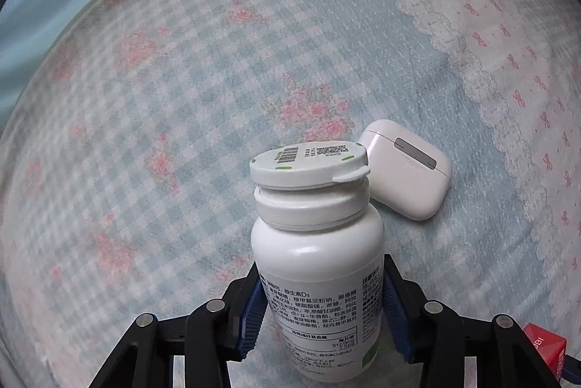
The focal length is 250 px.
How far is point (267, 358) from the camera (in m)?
0.131
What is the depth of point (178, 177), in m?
0.133
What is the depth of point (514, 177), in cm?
15.1
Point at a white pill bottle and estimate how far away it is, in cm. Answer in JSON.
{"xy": [317, 235], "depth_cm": 7.3}
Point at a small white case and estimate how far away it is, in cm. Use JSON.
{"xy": [410, 177], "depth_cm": 12.7}
